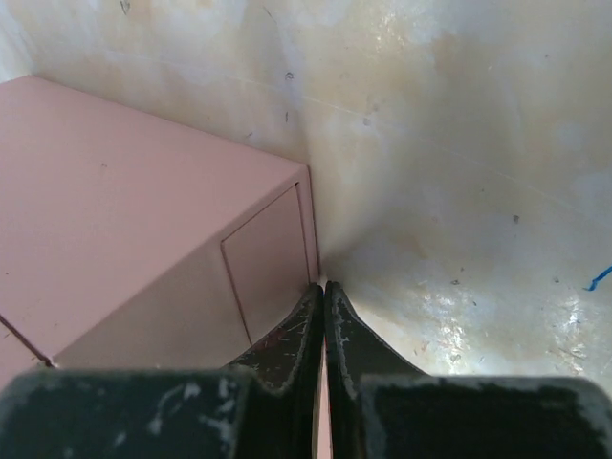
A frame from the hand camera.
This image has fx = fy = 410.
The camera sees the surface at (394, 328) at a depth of 142 mm.
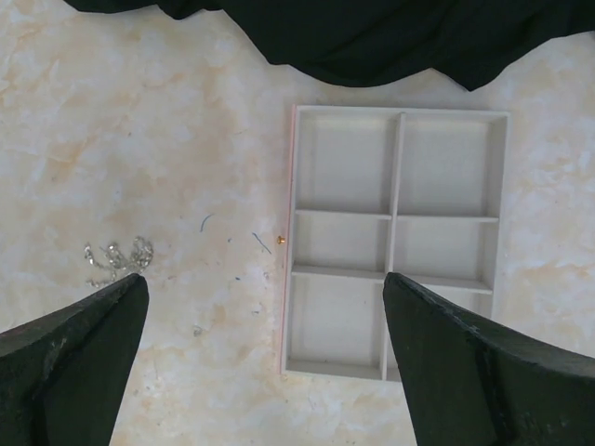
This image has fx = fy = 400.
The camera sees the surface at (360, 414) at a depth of 355 mm.
